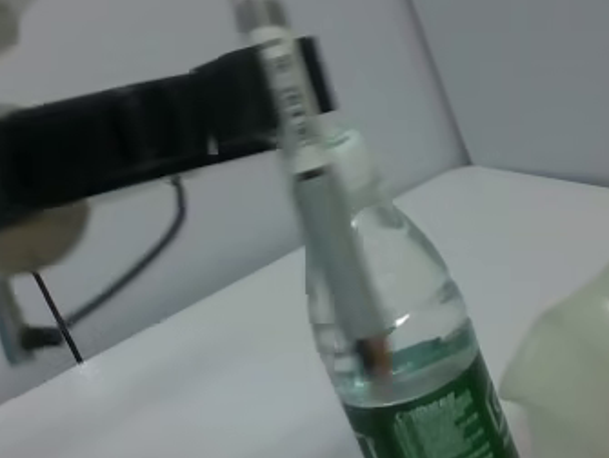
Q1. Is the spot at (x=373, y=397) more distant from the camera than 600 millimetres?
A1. no

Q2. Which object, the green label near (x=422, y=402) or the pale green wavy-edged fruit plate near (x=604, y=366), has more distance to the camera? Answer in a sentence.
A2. The more distant is the pale green wavy-edged fruit plate.

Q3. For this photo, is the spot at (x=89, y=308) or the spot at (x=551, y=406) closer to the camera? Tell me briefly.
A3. The spot at (x=551, y=406), I think.

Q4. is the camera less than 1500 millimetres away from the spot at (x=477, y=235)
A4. yes

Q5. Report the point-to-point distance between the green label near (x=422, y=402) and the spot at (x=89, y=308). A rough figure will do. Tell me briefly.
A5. Roughly 497 millimetres in a straight line.

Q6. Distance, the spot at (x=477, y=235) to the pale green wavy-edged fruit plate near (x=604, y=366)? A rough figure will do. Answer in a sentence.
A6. It's about 291 millimetres.

